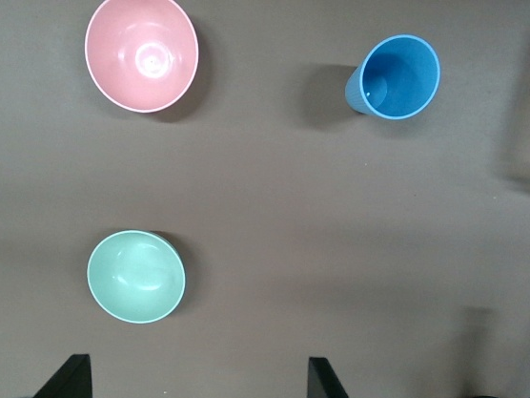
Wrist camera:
On which side, left or right, of the fingers is the green bowl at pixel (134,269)? Reply in plain English.
I'm going with left.

how far ahead of the gripper tips is the green bowl along its axis
Reply in plain English.
38.7cm forward.

